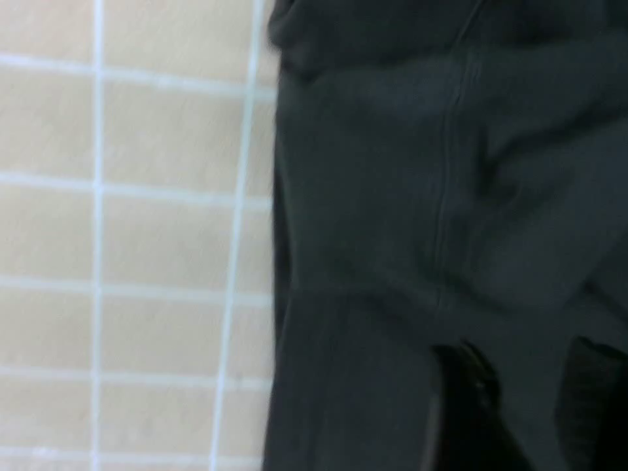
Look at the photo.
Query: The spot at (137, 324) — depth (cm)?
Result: 21.5
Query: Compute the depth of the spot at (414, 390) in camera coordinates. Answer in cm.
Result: 24.0
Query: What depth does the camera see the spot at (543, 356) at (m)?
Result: 0.239
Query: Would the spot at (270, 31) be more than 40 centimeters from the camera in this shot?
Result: no
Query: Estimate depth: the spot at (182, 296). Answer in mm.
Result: 213
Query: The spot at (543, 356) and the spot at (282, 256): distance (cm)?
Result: 11.5
